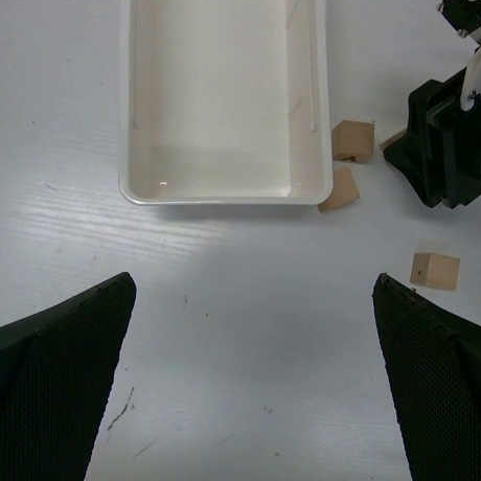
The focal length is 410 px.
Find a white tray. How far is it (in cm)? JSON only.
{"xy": [227, 122], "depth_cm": 36.7}
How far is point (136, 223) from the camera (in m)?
0.352
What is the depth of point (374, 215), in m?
0.386
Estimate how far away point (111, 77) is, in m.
0.355
